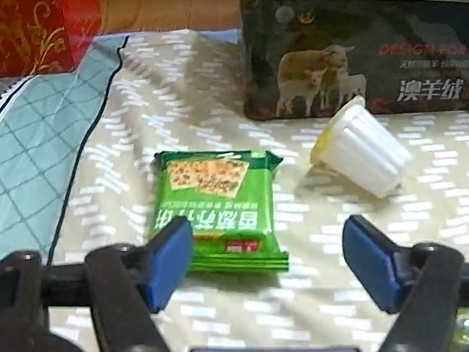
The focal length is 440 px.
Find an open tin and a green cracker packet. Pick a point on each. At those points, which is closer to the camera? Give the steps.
Open tin: pixel (376, 47), depth ≈ 27.3 cm
Green cracker packet: pixel (217, 211), depth ≈ 20.5 cm
Depths: 20.5 < 27.3
Answer: green cracker packet
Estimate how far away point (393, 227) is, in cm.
22.1
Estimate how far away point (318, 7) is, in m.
0.255
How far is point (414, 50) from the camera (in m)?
0.276
